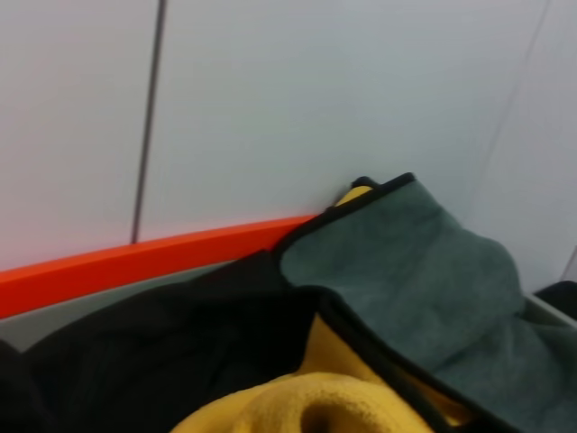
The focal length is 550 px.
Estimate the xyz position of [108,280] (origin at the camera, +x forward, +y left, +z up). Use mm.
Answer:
(326, 103, -37)

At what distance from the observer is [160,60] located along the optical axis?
28.7 cm

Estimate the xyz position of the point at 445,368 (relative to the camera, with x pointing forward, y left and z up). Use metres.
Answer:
(0.308, -0.091, -0.083)

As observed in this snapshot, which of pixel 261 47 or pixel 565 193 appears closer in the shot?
pixel 261 47

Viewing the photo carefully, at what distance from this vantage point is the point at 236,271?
0.366 meters

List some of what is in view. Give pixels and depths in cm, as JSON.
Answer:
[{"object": "orange strip", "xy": [136, 261], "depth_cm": 33.3}]

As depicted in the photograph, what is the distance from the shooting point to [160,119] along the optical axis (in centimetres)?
30.4

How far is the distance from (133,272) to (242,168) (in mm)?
95

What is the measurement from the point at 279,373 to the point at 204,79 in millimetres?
198

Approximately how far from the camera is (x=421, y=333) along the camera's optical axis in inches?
12.72

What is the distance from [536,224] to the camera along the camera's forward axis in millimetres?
696

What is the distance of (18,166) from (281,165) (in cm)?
17.0

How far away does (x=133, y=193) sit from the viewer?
31.6 cm

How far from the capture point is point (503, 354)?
323 mm

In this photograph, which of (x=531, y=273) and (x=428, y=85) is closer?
(x=428, y=85)

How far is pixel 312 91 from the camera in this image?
36.4 centimetres

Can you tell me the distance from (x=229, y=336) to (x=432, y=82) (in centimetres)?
25.3

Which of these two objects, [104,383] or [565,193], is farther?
[565,193]
